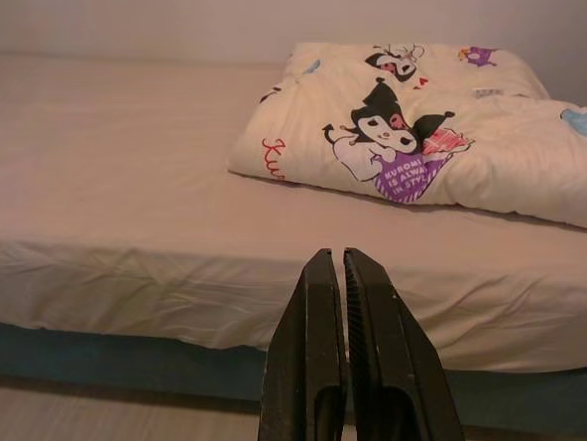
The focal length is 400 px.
In this photo, of the spot at (x=207, y=253) and the spot at (x=50, y=314), the more distant one is the spot at (x=50, y=314).
The vector from the quilt at (x=430, y=143) to the spot at (x=207, y=253) has a length of 14.9 inches.
Comparing the spot at (x=242, y=192) with the spot at (x=531, y=186), the nearer to the camera is the spot at (x=531, y=186).
The quilt at (x=430, y=143) and the spot at (x=387, y=90) differ in depth, and the closer of them is the quilt at (x=430, y=143).
The range from the camera to the spot at (x=501, y=215) is 24.1 inches.
